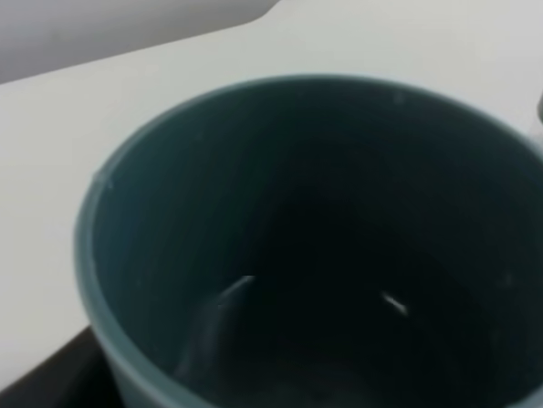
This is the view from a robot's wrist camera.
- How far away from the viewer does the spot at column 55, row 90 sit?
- around 9.8 inches
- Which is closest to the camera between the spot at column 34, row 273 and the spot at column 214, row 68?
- the spot at column 34, row 273
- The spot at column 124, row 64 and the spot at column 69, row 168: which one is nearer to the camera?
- the spot at column 69, row 168
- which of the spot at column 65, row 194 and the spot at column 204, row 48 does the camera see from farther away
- the spot at column 204, row 48
